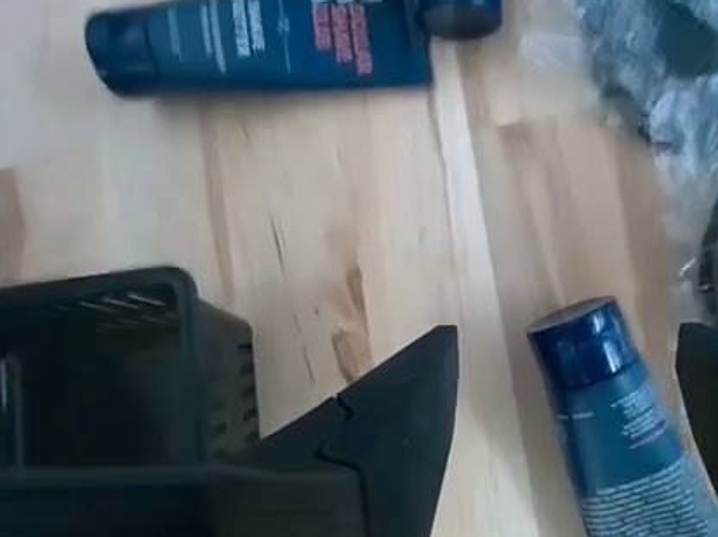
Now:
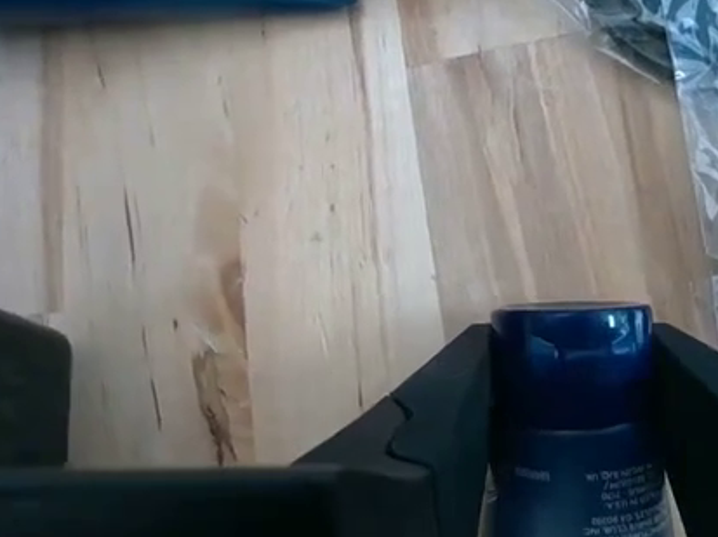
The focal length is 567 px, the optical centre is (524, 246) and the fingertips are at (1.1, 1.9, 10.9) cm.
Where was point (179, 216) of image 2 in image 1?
[312, 235]
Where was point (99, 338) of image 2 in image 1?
[265, 321]
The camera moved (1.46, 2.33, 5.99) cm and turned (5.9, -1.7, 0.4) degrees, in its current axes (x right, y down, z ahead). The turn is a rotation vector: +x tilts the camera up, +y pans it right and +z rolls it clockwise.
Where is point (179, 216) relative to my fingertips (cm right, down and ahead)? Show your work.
Same point in image 1: (312, 235)
Lens distortion: small
Without the rotation = (312, 235) rotated by (-5.9, 1.7, -0.4) degrees = (330, 295)
Disparity in x = 330 - 179 = 151 px
Pixels from centre = 330 - 524 = -194 px
Depth = (focal length · move right - pixels from centre · move ahead) / disparity = (567 · 1.46 - (-194) · 5.99) / 151 = (827.82 - (-1162.06)) / 151 = 1989.88 / 151 = 13.2 cm
Right of the camera = (x - centre x) · depth / focal length = (179 - 524) · 13.2 / 567 = -8.0 cm
Down from the camera = (y - centre y) · depth / focal length = (216 - 246) · 13.2 / 567 = -0.7 cm
From the fingertips = (right, down, depth) - fingertips = (-8.0, -0.7, 13.2) - (1.1, 1.9, 10.9) = (-9.1, -2.6, 2.3) cm
Between the fingers? no
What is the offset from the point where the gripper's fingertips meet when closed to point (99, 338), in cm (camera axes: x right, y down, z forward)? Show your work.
Same point in image 1: (265, 321)
Lens distortion: small
Without the rotation = (265, 321) rotated by (-5.9, 1.7, -0.4) degrees = (281, 382)
Disparity in x = 281 - 99 = 182 px
Pixels from centre = 281 - 524 = -243 px
Depth = (focal length · move right - pixels from centre · move ahead) / disparity = (567 · 1.46 - (-243) · 5.99) / 182 = (827.82 - (-1455.57)) / 182 = 2283.39 / 182 = 12.5 cm
Right of the camera ≈ -9.5 cm
Down from the camera ≈ 2.1 cm
From the fingertips = (right, down, depth) - fingertips = (-9.5, 2.1, 12.5) - (1.1, 1.9, 10.9) = (-10.6, 0.2, 1.6) cm
Between the fingers? no
